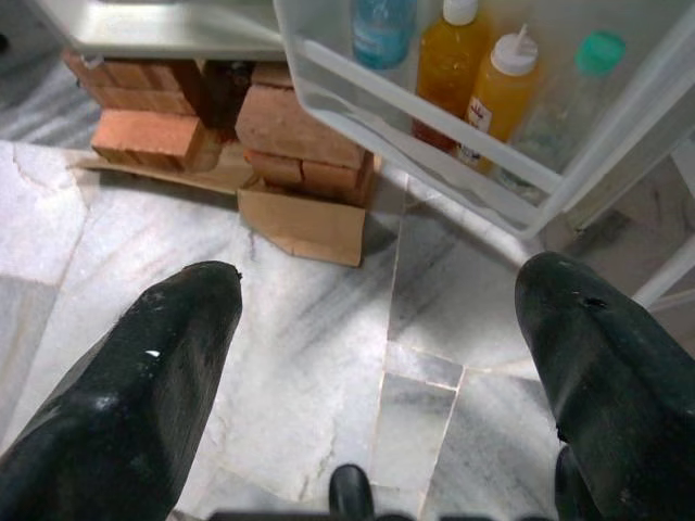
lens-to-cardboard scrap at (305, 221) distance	79.0 centimetres
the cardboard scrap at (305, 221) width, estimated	11.3 centimetres
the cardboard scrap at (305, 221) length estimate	24.0 centimetres
